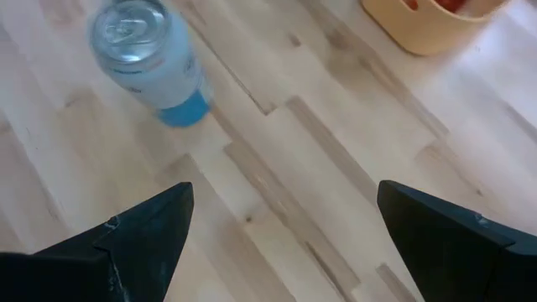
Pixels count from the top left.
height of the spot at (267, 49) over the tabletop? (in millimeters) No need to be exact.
It's 0 millimetres up.
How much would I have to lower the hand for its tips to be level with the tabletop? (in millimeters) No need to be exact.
The tips are 166 millimetres up.
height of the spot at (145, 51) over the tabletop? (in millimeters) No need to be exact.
Its height is 118 millimetres.
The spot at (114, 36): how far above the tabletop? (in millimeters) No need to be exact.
It's 120 millimetres up.
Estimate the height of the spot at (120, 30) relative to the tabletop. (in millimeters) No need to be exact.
Its height is 120 millimetres.
